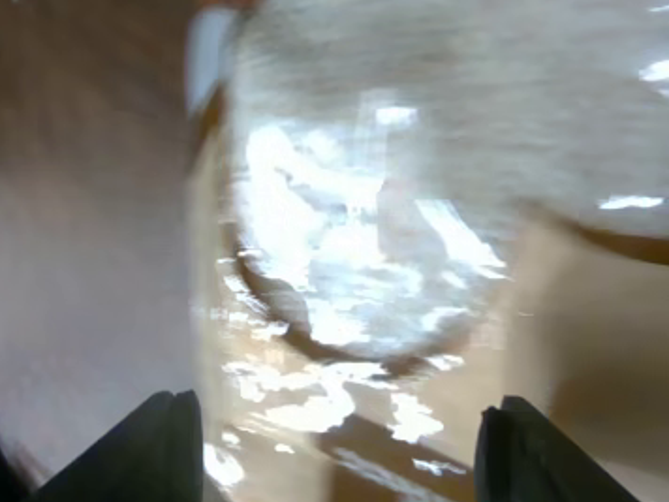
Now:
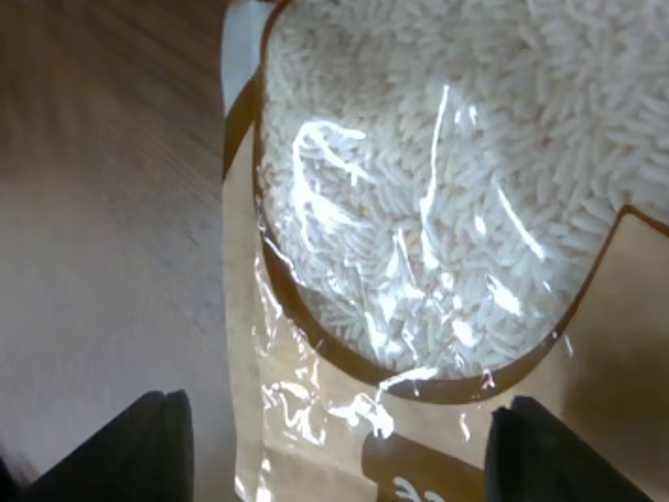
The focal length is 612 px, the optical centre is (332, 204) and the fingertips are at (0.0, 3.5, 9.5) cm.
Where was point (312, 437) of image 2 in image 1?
[266, 411]
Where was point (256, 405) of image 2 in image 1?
[221, 385]
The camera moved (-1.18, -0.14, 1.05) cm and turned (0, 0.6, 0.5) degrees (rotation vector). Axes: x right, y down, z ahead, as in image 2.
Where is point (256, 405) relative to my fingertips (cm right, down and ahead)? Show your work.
Same point in image 1: (221, 385)
Lens distortion: small
Without the rotation = (221, 385) rotated by (0, -0.6, -0.5) degrees = (216, 386)
Parallax in x = 216 - 256 = -40 px
Pixels from centre = 216 - 332 = -116 px
Depth = (focal length · move right - pixels from centre · move ahead) / parallax = (612 · (-1.18) - (-116) · 1.05) / (-40) = (-722.16 - (-121.8)) / (-40) = -600.36 / (-40) = 15.0 cm
Right of the camera = (x - centre x) · depth / focal length = (256 - 332) · 15.0 / 612 = -1.9 cm
Down from the camera = (y - centre y) · depth / focal length = (405 - 204) · 15.0 / 612 = 4.9 cm
Offset = (right, down, depth) - fingertips = (-1.9, 4.9, 15.0) - (0.0, 3.5, 9.5) = (-1.9, 1.4, 5.5) cm
Between the fingers? no
